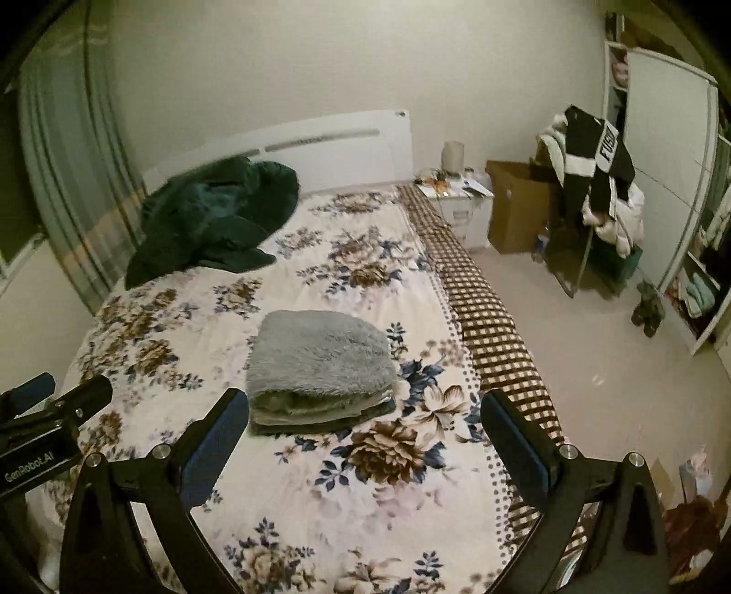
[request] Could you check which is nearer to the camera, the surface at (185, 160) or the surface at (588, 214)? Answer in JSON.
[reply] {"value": "surface at (588, 214)"}
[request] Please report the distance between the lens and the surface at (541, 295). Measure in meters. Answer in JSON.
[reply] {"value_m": 1.54}
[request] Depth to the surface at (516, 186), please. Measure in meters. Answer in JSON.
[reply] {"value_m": 1.46}
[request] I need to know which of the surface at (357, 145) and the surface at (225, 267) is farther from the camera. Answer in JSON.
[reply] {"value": "surface at (357, 145)"}
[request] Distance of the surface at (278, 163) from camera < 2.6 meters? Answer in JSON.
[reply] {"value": true}
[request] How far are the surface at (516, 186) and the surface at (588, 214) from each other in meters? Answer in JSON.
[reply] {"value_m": 0.51}
